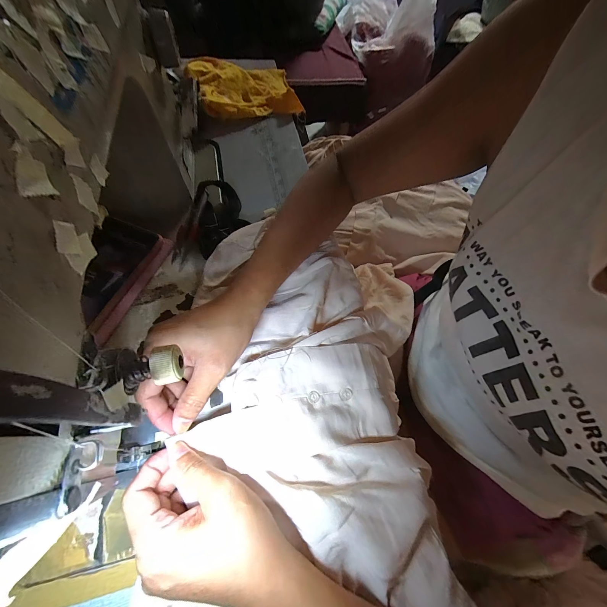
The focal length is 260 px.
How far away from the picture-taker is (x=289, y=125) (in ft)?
1.449

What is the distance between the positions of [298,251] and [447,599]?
30.7 centimetres

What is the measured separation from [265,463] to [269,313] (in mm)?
128

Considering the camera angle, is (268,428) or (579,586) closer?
(268,428)

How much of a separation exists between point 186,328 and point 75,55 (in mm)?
160

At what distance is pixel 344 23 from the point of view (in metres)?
1.345

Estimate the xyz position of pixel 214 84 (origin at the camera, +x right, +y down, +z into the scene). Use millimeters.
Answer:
(-146, -361, 433)

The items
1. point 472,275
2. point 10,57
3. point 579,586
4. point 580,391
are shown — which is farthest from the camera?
point 579,586

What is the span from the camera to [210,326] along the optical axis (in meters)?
0.199

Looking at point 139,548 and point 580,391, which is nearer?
point 139,548

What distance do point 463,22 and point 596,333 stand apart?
2095 millimetres

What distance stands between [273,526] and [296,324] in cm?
15.9

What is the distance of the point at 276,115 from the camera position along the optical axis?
444mm

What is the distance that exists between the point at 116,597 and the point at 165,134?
388 mm

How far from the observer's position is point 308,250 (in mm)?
297

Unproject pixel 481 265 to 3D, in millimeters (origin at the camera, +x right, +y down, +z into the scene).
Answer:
(154, -33, 228)

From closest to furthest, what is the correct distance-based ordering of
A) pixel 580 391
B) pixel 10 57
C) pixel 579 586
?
pixel 10 57
pixel 580 391
pixel 579 586

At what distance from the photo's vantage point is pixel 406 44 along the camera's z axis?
1.055 metres

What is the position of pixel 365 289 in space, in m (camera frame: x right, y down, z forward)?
(0.092, -0.021, 0.389)

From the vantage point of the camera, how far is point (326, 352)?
24.1cm

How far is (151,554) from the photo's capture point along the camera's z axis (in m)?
0.145

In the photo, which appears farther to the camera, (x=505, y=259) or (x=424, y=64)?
(x=424, y=64)

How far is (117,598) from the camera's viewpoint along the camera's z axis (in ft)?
0.593
